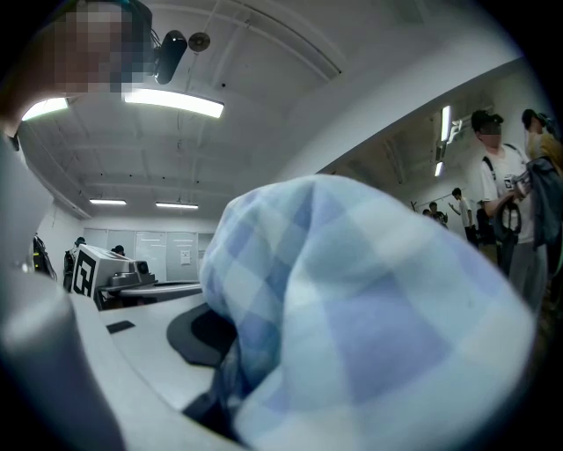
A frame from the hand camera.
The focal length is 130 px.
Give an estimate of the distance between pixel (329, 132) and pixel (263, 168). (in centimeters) 206.7
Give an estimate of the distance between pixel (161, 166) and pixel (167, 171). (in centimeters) 32.1
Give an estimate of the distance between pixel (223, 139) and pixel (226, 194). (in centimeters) 258.5
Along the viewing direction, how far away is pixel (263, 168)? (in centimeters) 345.2
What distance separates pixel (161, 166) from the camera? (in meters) 3.302
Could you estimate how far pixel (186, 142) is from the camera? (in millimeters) 2839
